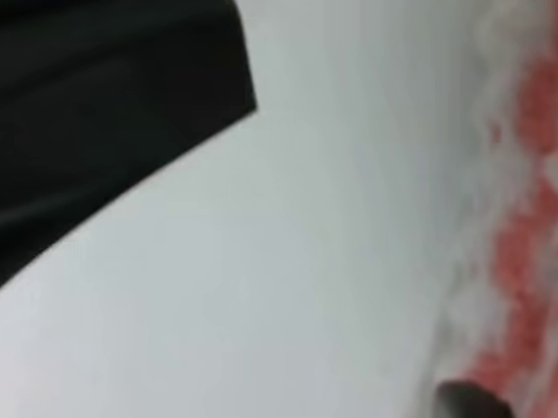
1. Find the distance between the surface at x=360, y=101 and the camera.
15.9 cm
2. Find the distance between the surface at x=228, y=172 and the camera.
17.5 cm
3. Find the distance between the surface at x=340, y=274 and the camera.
16.4 cm
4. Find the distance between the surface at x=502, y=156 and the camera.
14.4 cm
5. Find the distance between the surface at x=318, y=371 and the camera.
16.8 cm
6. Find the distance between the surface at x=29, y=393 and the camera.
21.0 cm
